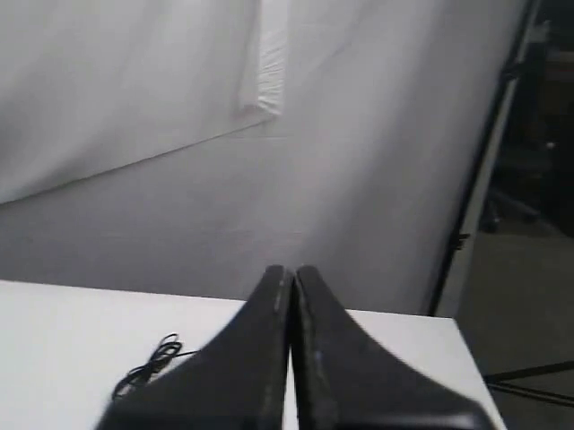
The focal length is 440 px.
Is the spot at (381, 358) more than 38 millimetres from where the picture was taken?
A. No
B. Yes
B
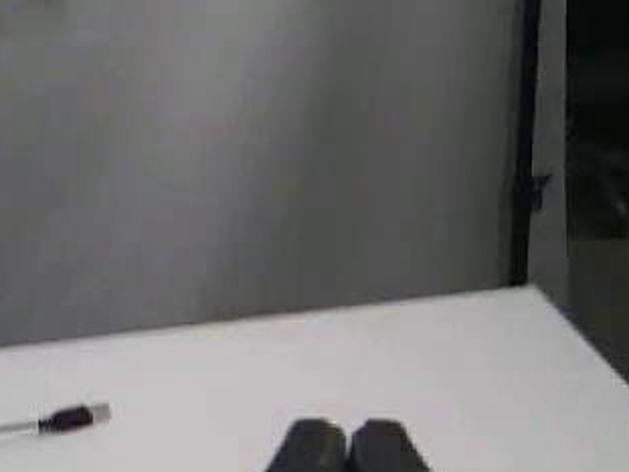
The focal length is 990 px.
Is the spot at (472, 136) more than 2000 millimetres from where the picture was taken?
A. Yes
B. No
B
